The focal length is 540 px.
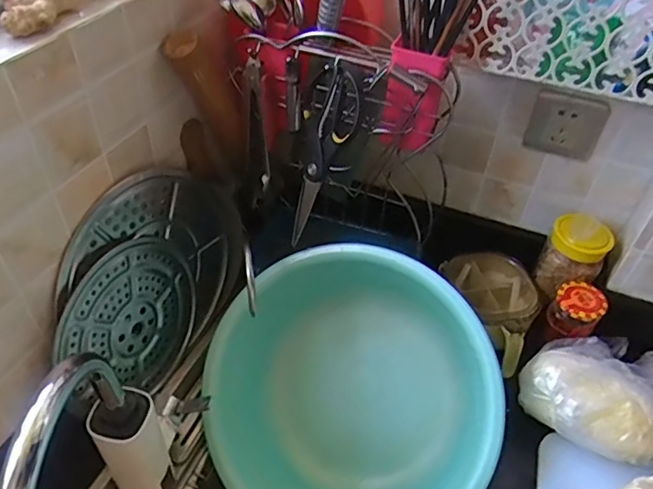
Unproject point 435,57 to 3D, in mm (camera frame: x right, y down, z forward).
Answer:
(117, -200, 573)

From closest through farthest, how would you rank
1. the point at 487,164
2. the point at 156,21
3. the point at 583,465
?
1. the point at 156,21
2. the point at 583,465
3. the point at 487,164

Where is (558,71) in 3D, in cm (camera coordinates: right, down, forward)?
(26.0, -19.3, 60.0)

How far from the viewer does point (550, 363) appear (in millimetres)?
690

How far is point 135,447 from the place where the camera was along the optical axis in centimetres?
58.5

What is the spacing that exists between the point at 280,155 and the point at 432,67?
28.3cm

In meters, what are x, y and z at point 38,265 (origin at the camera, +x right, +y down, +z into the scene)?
(-0.290, 0.022, 0.540)

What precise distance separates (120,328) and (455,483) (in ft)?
1.464

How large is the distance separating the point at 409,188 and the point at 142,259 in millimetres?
373

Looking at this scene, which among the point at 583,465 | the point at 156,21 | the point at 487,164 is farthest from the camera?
the point at 487,164

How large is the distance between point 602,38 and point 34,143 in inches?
22.01

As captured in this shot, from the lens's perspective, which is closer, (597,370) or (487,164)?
(597,370)

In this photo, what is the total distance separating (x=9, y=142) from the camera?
18.38 inches

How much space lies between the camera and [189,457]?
2.307 feet

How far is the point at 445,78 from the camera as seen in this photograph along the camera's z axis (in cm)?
61.1

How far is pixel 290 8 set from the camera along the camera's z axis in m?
0.632

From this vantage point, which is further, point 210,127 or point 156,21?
point 210,127

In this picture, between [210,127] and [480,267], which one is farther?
[480,267]

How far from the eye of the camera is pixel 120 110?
58.4 cm

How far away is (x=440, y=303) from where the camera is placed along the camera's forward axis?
66.0 centimetres

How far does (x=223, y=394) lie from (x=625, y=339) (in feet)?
1.939

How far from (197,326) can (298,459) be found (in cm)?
23.2

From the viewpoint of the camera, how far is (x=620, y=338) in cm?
80.1
